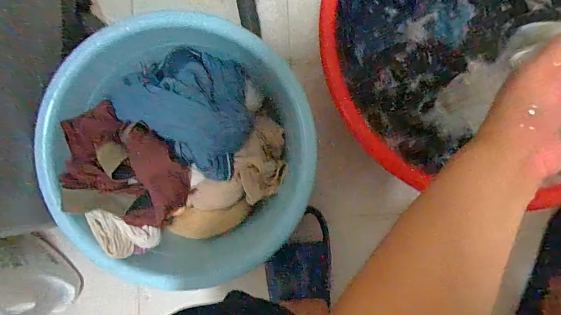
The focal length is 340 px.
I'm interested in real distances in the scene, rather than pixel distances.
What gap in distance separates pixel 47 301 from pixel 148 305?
6.27 inches

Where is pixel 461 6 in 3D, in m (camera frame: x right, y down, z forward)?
(0.264, -0.221, 0.502)

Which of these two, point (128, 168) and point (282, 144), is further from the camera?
point (282, 144)

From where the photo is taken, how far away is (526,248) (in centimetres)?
63.2

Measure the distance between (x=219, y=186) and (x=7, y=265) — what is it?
1.146 feet

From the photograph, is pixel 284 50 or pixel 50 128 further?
pixel 284 50

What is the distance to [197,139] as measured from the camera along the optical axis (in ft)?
1.577

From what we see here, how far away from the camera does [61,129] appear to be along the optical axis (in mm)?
484

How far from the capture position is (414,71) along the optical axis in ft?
1.632

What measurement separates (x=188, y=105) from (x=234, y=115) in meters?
0.071

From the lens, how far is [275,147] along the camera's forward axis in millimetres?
555

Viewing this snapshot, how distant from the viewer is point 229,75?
0.508 metres

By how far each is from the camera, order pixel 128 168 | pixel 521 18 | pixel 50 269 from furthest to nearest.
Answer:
pixel 50 269 > pixel 521 18 > pixel 128 168

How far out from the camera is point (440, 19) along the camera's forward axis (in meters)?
0.503

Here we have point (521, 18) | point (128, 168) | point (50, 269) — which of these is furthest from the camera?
point (50, 269)

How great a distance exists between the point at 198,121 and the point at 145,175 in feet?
0.333

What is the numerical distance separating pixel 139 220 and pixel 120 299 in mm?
390

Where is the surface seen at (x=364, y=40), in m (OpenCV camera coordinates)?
(0.121, -0.169, 0.495)

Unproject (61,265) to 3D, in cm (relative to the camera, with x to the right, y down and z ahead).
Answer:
(-38.1, 18.9, 59.9)

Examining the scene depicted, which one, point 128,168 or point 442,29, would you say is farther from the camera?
point 442,29

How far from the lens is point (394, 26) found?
0.501m

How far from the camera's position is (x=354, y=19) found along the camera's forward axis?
0.493 metres

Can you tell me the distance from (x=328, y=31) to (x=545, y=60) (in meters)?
0.282
